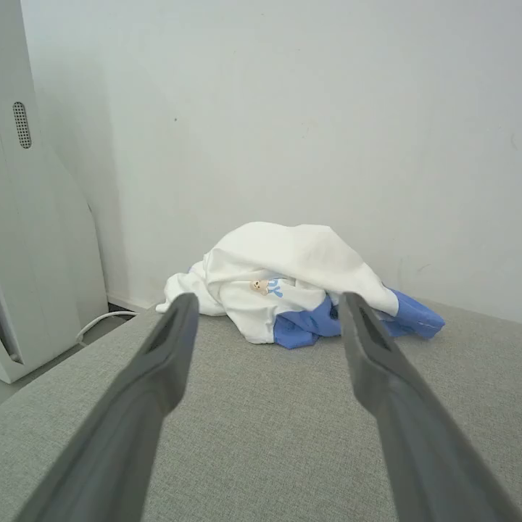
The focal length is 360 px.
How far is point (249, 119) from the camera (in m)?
0.719
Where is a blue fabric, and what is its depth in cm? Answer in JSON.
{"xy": [304, 325], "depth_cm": 36.9}
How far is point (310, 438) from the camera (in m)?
0.272
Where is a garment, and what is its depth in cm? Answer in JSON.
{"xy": [275, 272], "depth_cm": 39.0}
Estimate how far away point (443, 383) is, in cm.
32.8
